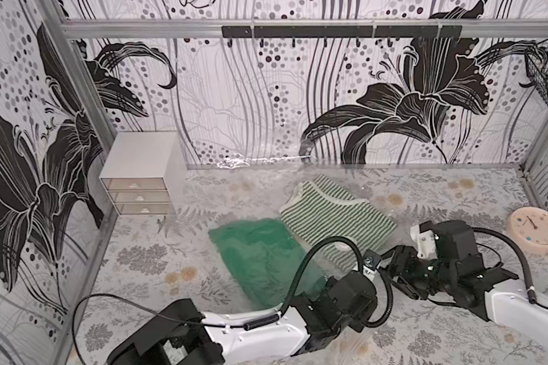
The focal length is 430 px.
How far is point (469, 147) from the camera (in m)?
1.234
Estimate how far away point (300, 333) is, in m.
0.604
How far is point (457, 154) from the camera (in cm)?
125.3
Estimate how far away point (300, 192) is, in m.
1.141
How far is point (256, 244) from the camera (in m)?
1.064
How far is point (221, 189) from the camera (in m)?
1.181
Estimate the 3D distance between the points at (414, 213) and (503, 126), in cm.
35.3
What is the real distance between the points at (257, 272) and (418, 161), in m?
0.601
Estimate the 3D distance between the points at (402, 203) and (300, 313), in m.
0.606
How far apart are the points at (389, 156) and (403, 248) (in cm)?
49.7
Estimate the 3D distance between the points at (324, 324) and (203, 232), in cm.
53.5
